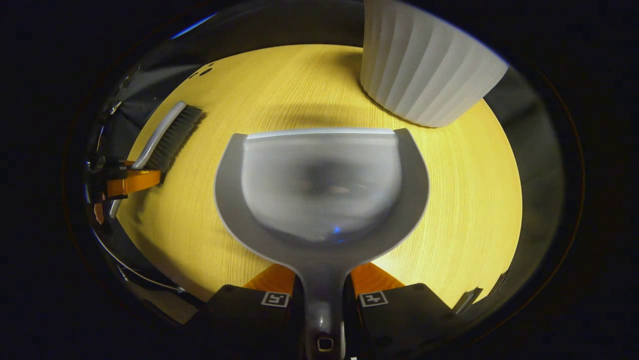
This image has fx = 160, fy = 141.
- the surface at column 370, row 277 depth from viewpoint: 8.8cm
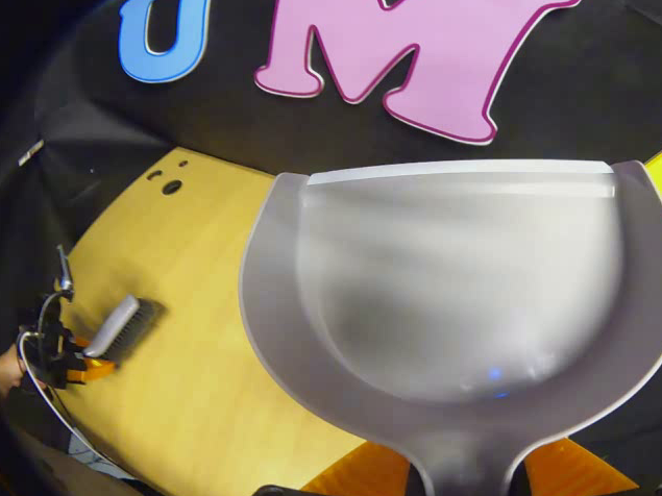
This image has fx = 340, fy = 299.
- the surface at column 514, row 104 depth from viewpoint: 32.0cm
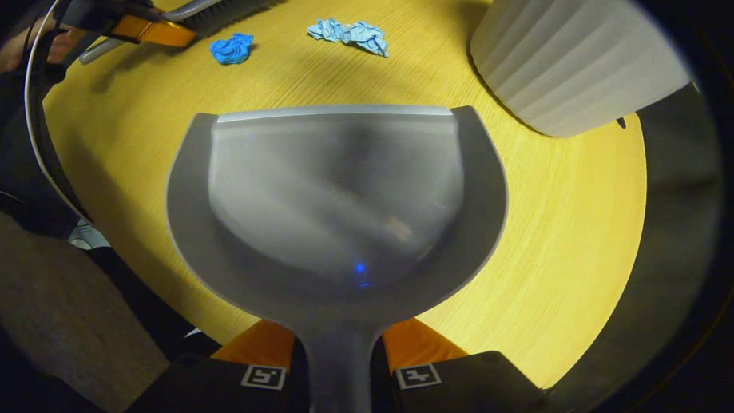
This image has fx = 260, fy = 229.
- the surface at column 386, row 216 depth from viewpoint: 17.6cm
